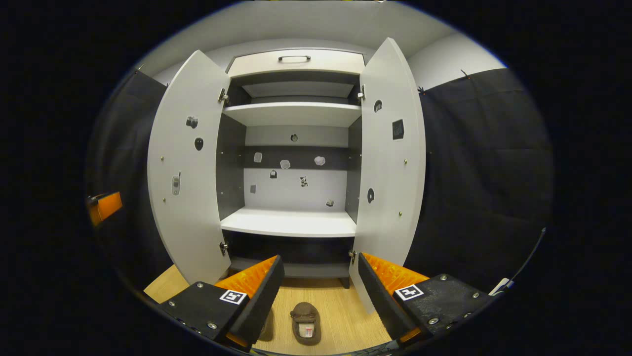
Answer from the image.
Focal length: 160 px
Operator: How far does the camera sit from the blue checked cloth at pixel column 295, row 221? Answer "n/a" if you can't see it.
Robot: n/a
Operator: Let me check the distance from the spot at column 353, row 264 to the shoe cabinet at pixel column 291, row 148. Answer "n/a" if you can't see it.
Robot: 25.1 inches or so.
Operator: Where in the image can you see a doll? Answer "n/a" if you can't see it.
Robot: n/a
